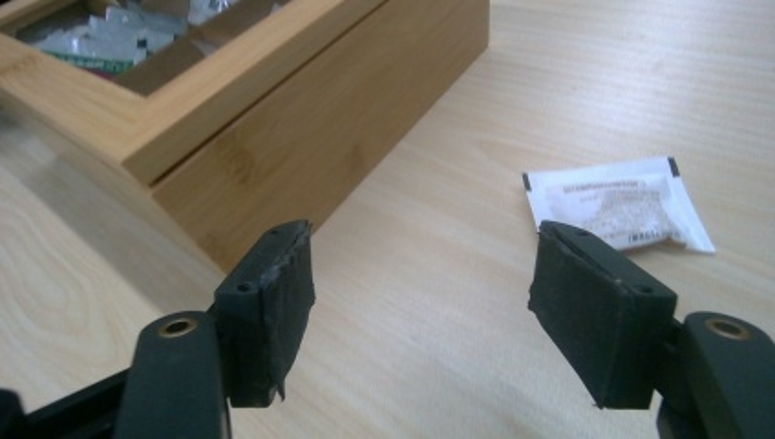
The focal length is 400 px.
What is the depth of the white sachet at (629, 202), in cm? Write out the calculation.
Actual span ≈ 7.1 cm
Opposite edges: (526, 198), (694, 205)
Apparent span = √((694 - 526)² + (205 - 198)²) = 168 px
Distance from the camera = focal length × actual span / apparent span = 400 × 7.1 / 168 = 16.9 cm
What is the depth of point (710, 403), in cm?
5.3
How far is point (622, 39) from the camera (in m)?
0.256
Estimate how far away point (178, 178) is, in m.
0.131
